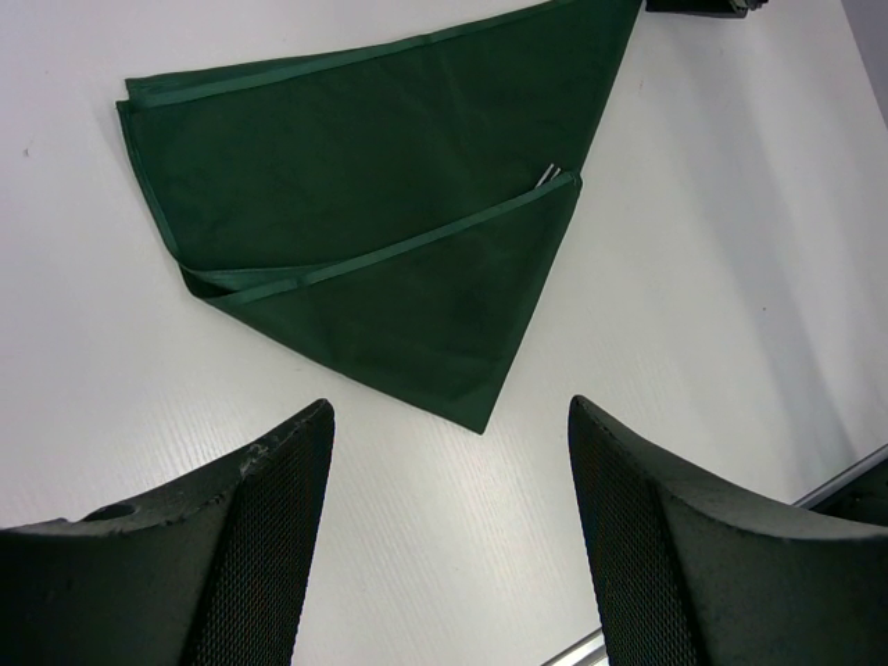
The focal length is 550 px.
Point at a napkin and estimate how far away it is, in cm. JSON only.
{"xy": [375, 208], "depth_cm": 42.1}
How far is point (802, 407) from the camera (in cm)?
52.7
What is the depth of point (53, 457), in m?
0.35
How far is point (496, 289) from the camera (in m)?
0.44
